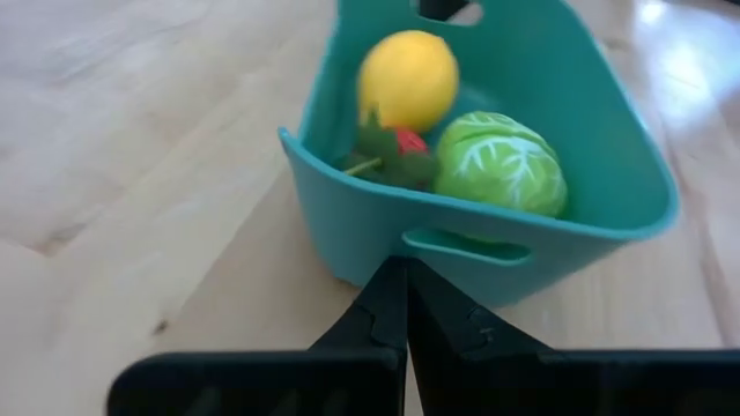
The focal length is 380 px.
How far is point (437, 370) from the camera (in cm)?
7.2
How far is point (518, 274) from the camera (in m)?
0.107
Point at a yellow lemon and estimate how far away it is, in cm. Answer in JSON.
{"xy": [409, 65], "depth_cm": 15.5}
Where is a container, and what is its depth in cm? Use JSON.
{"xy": [538, 79], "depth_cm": 17.8}
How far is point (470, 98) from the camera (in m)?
0.203
